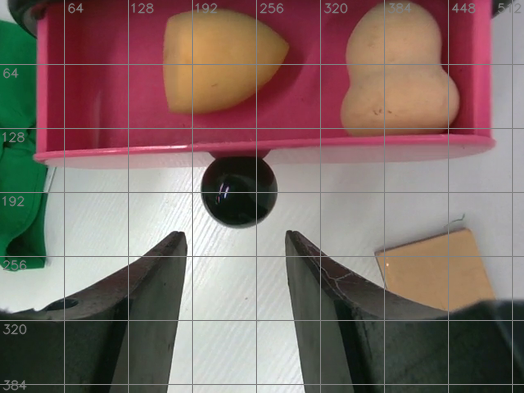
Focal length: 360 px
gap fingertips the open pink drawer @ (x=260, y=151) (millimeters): 40
